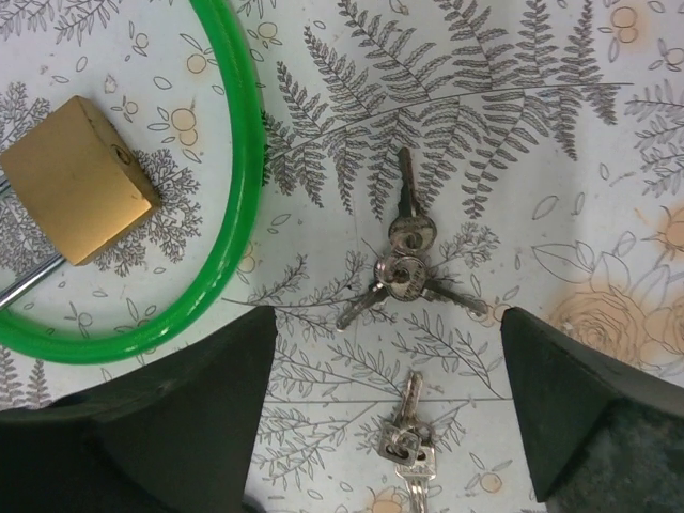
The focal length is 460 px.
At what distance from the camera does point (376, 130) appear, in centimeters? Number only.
19
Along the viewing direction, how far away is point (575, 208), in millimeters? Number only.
174
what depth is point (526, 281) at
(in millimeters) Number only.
181
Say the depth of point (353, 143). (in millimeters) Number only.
191
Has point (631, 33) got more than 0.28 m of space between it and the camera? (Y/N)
N
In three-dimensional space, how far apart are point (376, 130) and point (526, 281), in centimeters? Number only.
9
